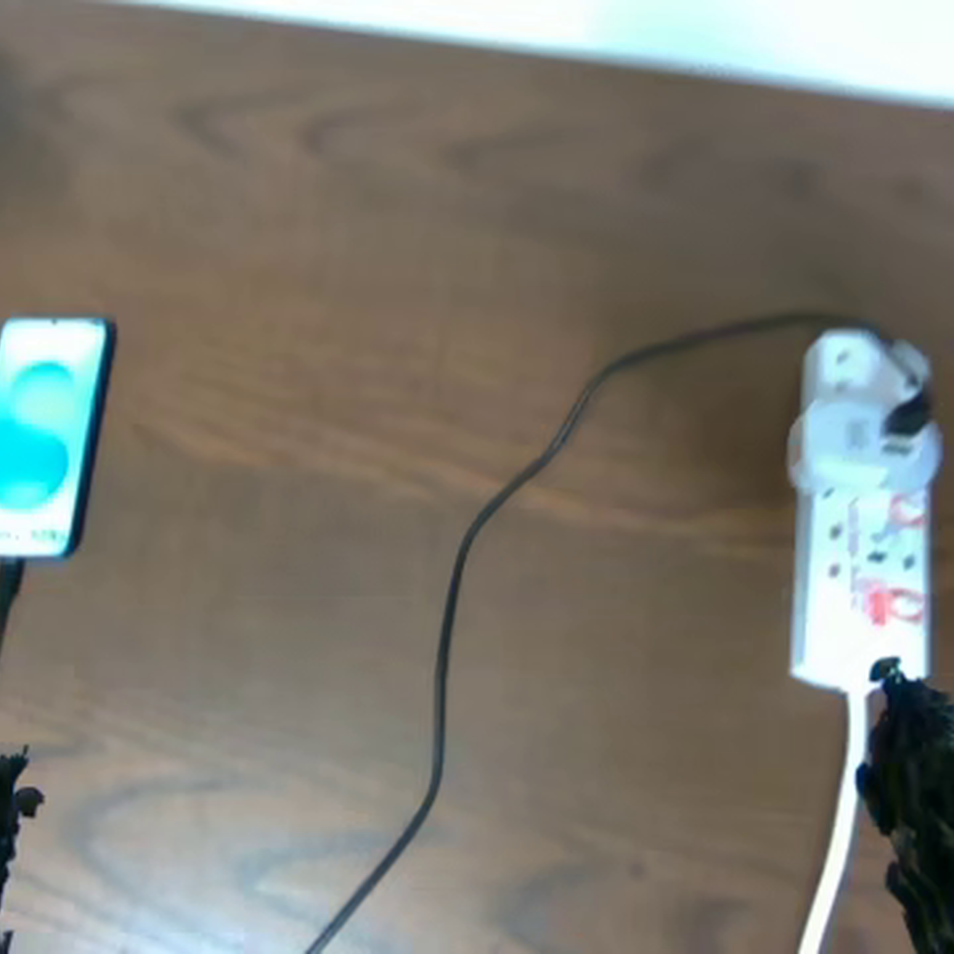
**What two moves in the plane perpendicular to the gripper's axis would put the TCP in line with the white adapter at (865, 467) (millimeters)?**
Right by 237 millimeters and down by 112 millimeters.

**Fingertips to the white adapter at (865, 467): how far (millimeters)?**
428 millimeters.

